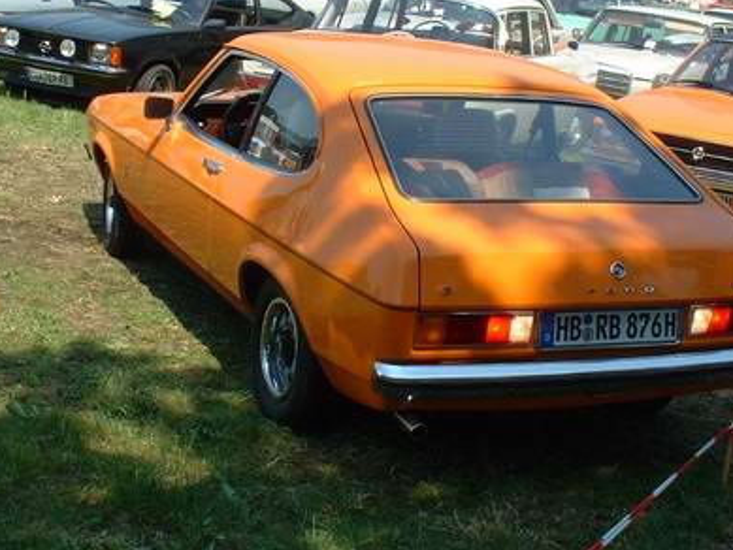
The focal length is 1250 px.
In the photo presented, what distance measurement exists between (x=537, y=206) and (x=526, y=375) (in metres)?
0.81

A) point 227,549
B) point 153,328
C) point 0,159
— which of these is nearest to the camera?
point 227,549

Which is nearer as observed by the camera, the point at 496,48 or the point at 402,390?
the point at 402,390

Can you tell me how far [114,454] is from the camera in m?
4.65

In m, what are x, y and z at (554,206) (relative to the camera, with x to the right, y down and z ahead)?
(0.73, -0.27, 4.90)

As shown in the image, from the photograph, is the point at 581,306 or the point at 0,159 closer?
the point at 581,306

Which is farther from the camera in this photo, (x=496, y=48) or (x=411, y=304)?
(x=496, y=48)

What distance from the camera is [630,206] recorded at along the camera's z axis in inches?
198

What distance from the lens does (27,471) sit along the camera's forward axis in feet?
14.4

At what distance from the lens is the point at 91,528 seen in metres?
4.10

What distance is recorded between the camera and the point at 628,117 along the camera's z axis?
18.6 feet

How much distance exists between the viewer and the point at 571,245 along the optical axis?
455cm

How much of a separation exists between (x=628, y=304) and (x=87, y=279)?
3425mm

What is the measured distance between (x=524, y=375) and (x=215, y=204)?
6.09 ft

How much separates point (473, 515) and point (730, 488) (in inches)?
45.2

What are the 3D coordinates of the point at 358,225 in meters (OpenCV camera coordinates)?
(-0.03, -0.18, 4.57)

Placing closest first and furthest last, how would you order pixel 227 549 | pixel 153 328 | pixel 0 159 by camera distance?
pixel 227 549 < pixel 153 328 < pixel 0 159

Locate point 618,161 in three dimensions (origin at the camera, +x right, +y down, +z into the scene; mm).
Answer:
(1080, -490, 5402)

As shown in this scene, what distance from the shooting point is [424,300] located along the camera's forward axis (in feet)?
13.9

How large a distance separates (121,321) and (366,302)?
7.65 ft

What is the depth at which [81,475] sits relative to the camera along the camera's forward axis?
4.47 meters

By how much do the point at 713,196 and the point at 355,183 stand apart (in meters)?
1.61

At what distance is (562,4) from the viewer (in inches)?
878
